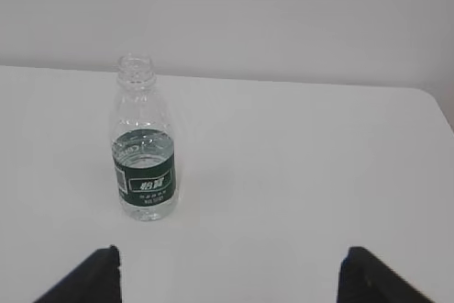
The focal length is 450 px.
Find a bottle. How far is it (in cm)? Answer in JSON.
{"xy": [140, 128], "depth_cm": 40.6}
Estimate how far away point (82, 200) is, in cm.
49.2
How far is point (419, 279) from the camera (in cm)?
43.9
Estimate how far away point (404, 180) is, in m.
0.544
